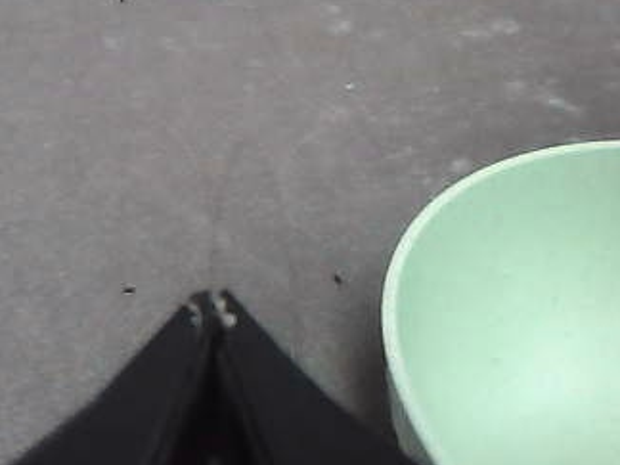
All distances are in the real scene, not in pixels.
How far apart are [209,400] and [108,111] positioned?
311 mm

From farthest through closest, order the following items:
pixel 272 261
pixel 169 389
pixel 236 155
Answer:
pixel 236 155 > pixel 272 261 > pixel 169 389

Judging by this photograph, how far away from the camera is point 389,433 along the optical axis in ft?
0.887

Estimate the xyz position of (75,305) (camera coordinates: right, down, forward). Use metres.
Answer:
(-0.083, 0.026, 0.306)

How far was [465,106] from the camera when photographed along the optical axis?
0.416 m

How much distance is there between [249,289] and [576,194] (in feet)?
0.385

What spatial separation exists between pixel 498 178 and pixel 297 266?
10.3 cm

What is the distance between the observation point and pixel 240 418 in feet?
0.320

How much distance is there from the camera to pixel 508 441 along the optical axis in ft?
0.833

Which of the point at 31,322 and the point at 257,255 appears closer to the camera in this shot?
the point at 31,322

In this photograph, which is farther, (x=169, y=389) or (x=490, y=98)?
(x=490, y=98)

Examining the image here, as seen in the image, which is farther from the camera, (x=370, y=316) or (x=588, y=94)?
(x=588, y=94)

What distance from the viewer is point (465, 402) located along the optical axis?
24.6 cm

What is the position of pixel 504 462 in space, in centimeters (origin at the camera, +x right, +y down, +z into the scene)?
(5.1, 6.1, 25.0)

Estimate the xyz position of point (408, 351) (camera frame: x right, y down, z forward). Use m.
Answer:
(0.022, 0.027, 0.207)

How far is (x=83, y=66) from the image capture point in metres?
0.441

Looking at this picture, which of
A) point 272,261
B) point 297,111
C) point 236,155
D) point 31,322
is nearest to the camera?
point 31,322

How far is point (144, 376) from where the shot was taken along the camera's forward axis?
0.102 metres

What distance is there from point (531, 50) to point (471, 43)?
3.0cm

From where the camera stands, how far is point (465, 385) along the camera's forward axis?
0.811ft

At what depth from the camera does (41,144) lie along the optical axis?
38.4cm

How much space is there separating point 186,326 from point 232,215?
232 millimetres

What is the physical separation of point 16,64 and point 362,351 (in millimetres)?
259
